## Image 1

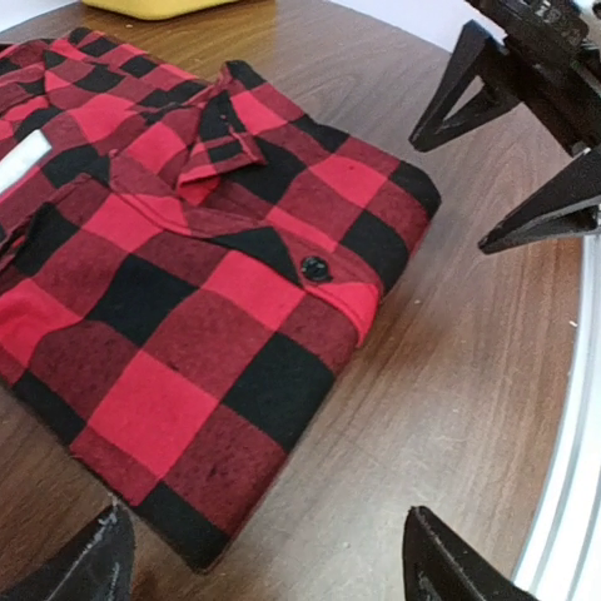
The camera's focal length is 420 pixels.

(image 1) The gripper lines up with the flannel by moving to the left.
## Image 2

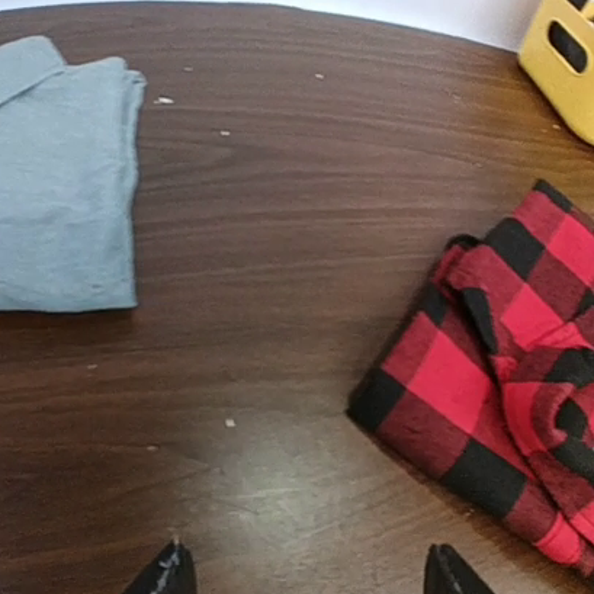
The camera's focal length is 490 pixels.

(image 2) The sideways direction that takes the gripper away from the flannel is left.
